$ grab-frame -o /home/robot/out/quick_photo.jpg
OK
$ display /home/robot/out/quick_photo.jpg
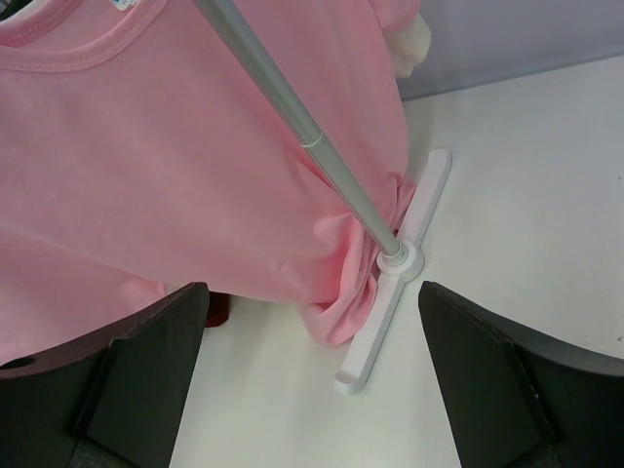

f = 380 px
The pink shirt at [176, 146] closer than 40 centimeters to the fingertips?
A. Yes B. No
A
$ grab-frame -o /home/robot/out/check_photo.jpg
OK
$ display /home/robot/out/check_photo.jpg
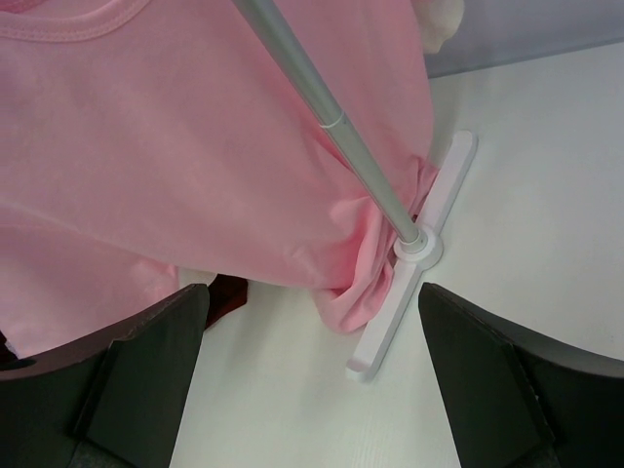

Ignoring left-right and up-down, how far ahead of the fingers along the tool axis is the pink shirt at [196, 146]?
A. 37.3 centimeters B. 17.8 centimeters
B
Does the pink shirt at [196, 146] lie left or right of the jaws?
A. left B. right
A
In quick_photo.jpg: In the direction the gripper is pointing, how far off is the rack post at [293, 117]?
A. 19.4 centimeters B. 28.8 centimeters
A
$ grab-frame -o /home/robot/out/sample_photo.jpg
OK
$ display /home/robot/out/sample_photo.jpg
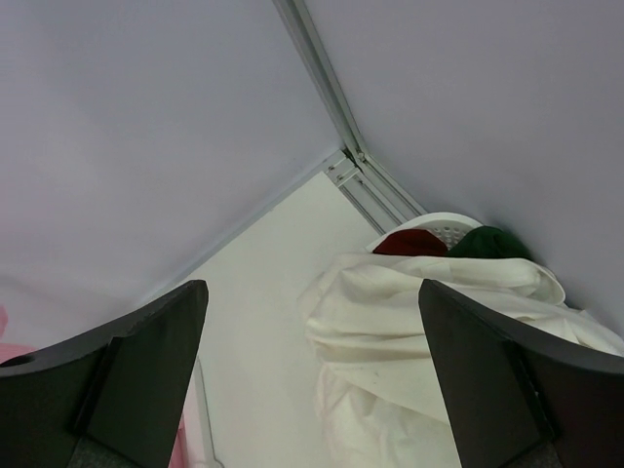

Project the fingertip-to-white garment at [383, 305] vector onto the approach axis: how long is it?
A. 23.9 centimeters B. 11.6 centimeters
B
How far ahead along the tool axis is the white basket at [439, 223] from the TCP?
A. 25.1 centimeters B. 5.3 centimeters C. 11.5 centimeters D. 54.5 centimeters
A
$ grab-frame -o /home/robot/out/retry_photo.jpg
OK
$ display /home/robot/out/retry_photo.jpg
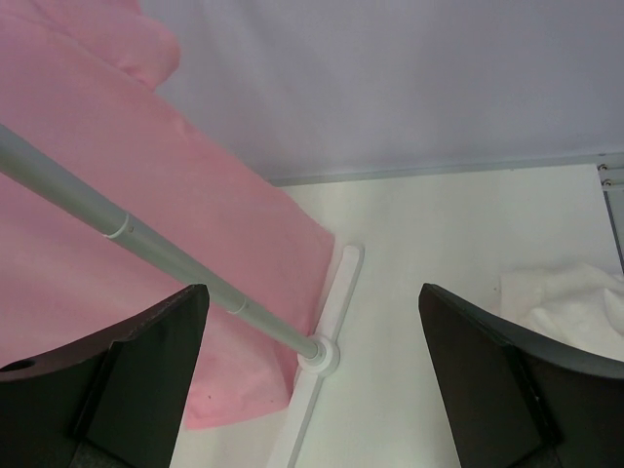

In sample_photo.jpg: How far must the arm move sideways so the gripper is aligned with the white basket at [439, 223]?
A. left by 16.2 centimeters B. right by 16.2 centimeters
B
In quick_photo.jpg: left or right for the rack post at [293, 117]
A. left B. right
A
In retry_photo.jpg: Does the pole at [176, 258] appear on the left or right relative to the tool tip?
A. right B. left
B
